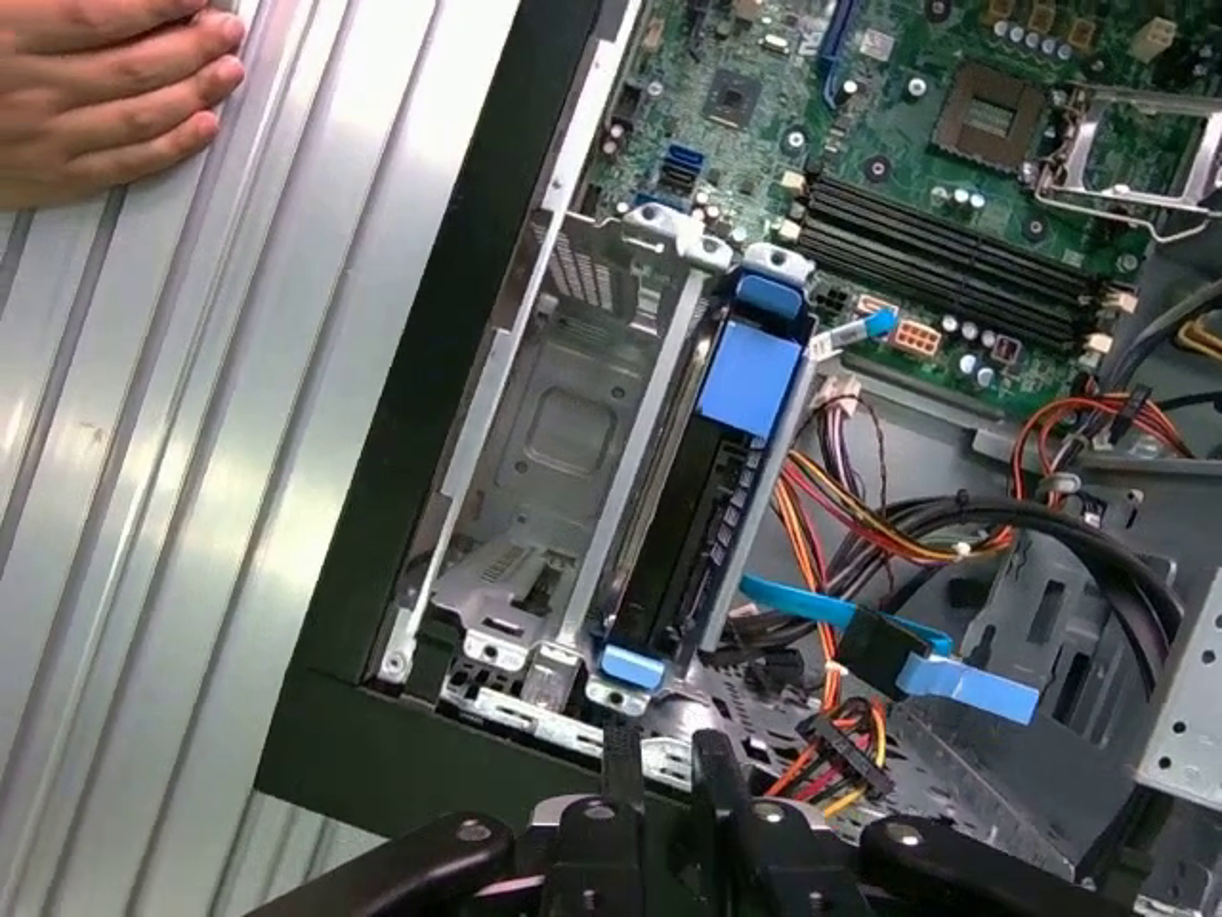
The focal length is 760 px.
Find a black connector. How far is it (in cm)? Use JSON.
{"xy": [860, 768], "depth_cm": 18.6}
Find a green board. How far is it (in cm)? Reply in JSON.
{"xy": [766, 58], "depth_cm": 33.4}
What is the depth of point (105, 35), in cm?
31.0
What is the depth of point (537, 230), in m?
0.190
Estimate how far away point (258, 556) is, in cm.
36.5
